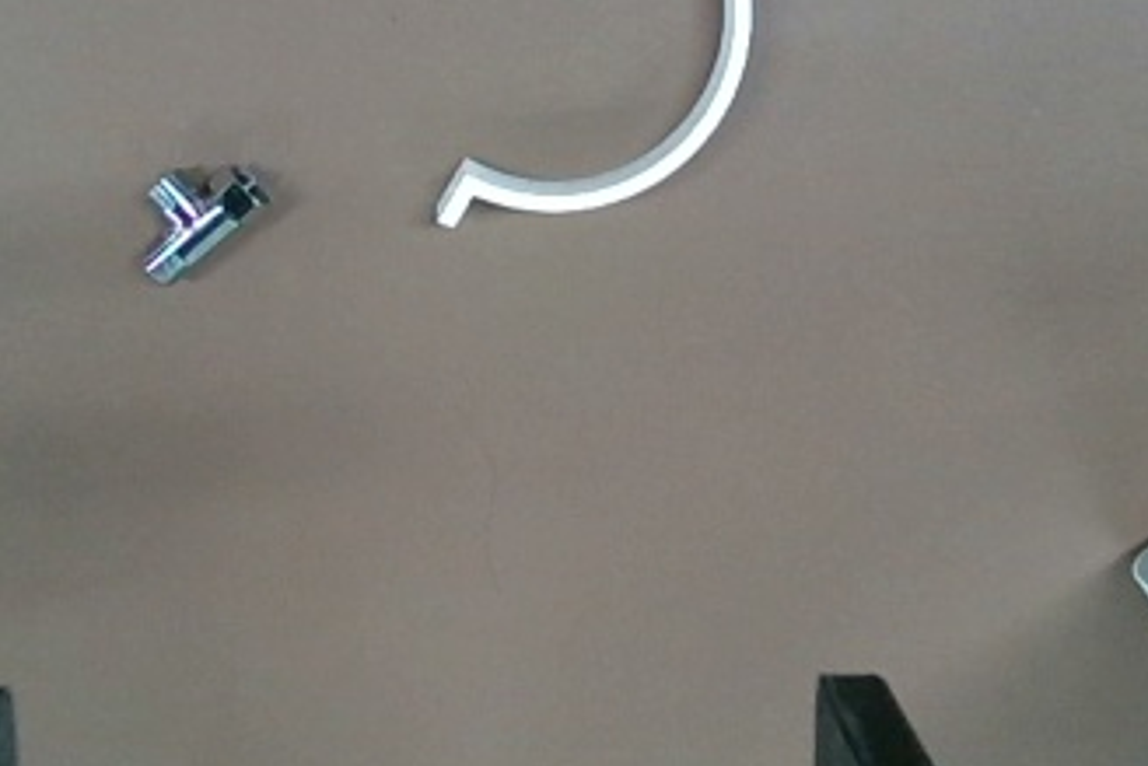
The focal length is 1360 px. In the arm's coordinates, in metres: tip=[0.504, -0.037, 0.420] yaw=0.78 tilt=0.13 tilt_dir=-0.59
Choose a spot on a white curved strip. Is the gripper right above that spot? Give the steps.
White curved strip: at (477, 183)
Where the gripper would land: (456, 131)
Offset right in the picture ≈ 0.009 m
Offset up in the picture ≈ -0.021 m
Picture right, in the arm's axes = (cos(yaw), sin(yaw)) = (cos(0.78), sin(0.78)) = (0.711, 0.703)
Picture up, in the arm's axes = (-sin(yaw), cos(yaw)) = (-0.703, 0.711)
Move = offset right × picture right + offset up × picture up = 0.009 × (0.711, 0.703) + (-0.021) × (-0.703, 0.711) = (0.021, -0.009) m
New position = tip + move = (0.504, -0.037) + (0.021, -0.009) = (0.525, -0.046) m
Length of the move = √(0.021² + (-0.009)²) = 0.023 m
Lined up (within 0.02 m)? 0.023 ≥ 0.02, so no
